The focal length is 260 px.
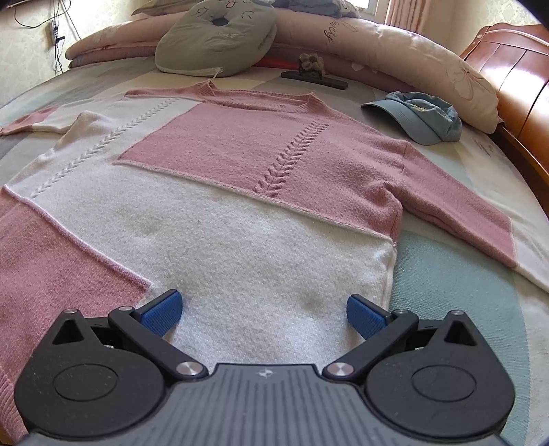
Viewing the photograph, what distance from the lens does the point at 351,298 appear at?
0.13 m

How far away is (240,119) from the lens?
308mm

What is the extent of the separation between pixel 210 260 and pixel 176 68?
1.860 feet

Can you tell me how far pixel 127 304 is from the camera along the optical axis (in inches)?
5.21

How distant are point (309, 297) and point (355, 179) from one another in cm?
13.4

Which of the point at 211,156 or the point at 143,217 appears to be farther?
the point at 211,156

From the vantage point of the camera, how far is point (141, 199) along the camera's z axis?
19.1cm

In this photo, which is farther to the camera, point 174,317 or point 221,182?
point 221,182

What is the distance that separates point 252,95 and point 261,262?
0.33 meters

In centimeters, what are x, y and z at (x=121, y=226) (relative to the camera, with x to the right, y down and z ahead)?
(-11.0, -0.6, 17.1)

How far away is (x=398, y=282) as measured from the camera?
163mm

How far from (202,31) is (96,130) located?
17.24 inches

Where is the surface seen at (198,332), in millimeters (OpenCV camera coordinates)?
(-37, 53, 129)

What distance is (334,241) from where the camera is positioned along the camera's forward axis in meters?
0.18

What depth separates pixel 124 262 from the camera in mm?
151

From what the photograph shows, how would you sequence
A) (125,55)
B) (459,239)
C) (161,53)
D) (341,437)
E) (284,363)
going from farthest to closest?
(125,55), (161,53), (459,239), (284,363), (341,437)

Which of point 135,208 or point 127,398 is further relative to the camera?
point 135,208

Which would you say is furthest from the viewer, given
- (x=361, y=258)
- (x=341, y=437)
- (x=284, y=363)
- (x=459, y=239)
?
(x=459, y=239)

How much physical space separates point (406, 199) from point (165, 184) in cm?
21.6

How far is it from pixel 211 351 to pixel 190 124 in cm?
27.1

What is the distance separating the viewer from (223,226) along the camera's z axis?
0.18 meters

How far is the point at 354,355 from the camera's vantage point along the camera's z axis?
62mm

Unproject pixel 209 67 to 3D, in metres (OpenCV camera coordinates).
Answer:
(-0.129, -0.378, 0.478)
